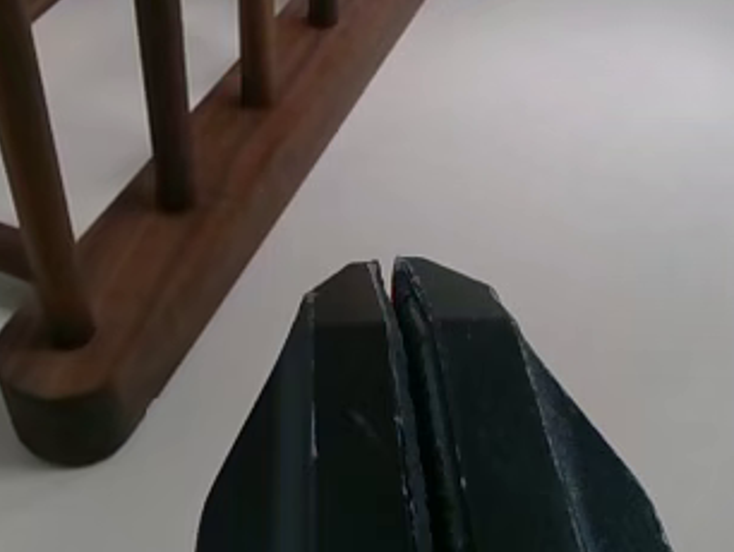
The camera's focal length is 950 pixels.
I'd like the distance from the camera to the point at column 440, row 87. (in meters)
0.246 m
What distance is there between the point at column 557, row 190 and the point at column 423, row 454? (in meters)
0.157 m
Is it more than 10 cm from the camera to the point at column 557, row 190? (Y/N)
Y
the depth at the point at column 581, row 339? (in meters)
0.190 m
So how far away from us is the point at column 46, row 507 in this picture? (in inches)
6.2 in
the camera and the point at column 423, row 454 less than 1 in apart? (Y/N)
N
